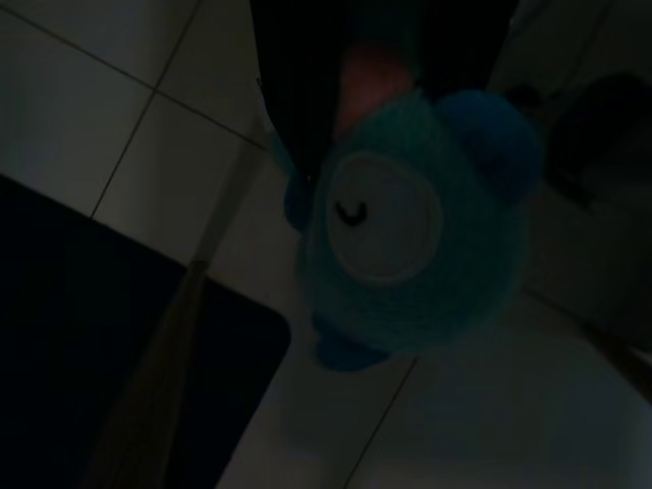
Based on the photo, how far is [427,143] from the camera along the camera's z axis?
9.2 cm

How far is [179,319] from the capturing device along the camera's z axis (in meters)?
0.465

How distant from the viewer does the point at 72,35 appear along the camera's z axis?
0.668 m

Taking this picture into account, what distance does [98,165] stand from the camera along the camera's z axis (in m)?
0.685

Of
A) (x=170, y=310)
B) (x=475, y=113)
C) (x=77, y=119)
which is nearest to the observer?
(x=475, y=113)

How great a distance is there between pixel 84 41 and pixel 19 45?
0.106 metres

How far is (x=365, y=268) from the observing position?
102 millimetres

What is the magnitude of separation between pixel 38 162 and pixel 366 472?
0.815 metres

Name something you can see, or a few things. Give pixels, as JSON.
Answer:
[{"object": "teal plush keychain", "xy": [408, 233]}]

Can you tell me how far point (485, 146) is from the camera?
0.311 ft

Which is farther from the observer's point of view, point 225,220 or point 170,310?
point 225,220

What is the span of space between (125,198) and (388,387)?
57.9 centimetres

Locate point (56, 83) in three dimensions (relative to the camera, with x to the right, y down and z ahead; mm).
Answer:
(-457, -283, 673)

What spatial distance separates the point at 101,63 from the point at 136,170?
18.6cm

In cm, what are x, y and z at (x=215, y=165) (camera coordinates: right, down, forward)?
(-19.2, -14.6, 69.0)

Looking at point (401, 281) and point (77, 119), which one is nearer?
point (401, 281)

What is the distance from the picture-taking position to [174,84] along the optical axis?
677 mm

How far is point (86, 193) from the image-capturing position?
2.258 ft
